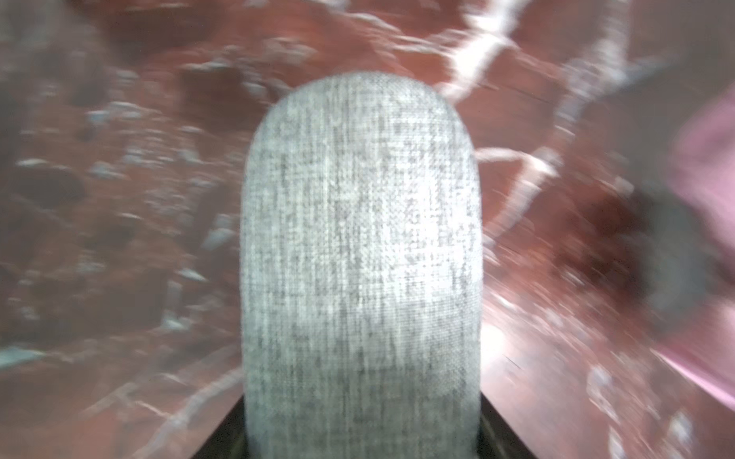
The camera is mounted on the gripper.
**Question:** I need to know if the grey case at (361, 257) is closer than 0.9 inches to the camera. Reply YES or NO.
**Answer:** NO.

**Question:** the depth at point (143, 353)? Measure in inches.
**Answer:** 4.7 inches.

**Question:** Depth of point (172, 406) from the viewer? Measure in inches.
**Answer:** 4.8 inches.

**Question:** Need depth of point (540, 275) from the camera. Measure in inches.
**Answer:** 5.8 inches.

**Question:** What distance separates point (522, 271) from the camera? Measure in inches.
**Answer:** 5.8 inches.

**Question:** Please compute the straight-line distance between point (143, 353) and the grey case at (361, 257). Measure in inches.
**Answer:** 5.0 inches.

**Question:** In this picture, how far from the camera is point (463, 76)? Measure in inches.
**Answer:** 5.5 inches.

